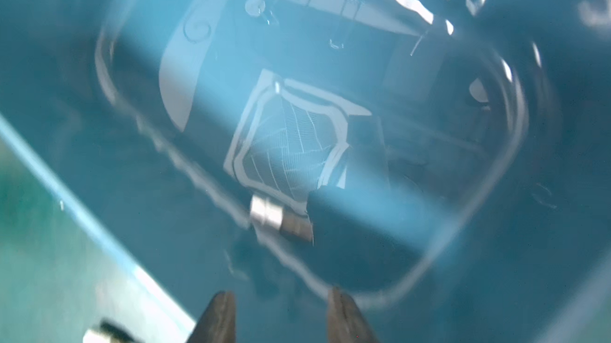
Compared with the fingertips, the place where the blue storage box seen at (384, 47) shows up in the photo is higher.
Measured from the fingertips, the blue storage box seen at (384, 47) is 12.5 centimetres away.
